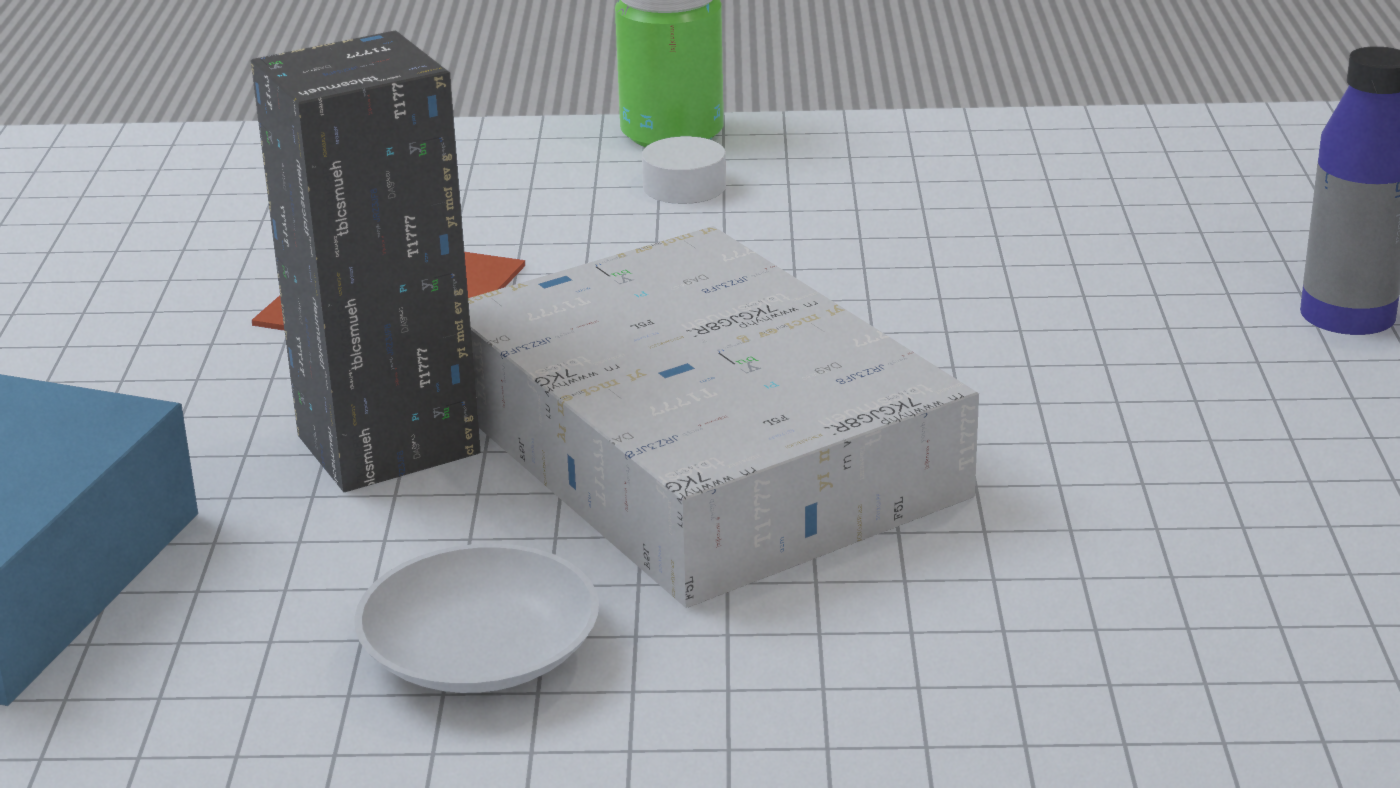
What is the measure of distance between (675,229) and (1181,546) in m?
0.40

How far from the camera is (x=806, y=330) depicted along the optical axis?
104.6 centimetres

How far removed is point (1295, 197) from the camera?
129.1cm

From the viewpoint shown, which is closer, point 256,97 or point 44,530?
point 44,530

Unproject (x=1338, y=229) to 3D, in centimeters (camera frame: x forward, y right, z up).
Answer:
(112.3, 31.5, 8.1)

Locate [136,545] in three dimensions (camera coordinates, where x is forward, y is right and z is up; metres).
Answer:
(0.973, -0.241, -0.065)

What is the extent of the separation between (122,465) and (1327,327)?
596 millimetres

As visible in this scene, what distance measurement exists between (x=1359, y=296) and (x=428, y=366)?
18.35 inches

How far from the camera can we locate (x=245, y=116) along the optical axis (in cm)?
374.4

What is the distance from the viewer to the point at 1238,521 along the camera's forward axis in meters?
1.00

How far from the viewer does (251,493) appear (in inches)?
40.77

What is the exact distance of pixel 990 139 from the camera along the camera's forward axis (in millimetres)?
1374

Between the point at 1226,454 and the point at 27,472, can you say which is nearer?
the point at 27,472

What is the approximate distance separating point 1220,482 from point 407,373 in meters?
0.37

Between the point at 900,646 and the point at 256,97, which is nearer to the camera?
the point at 900,646

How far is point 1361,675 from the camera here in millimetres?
897

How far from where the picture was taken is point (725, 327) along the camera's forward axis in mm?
1050

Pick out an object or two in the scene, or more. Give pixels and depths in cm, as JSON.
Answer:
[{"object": "bottle", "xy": [1357, 204], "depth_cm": 111.2}]
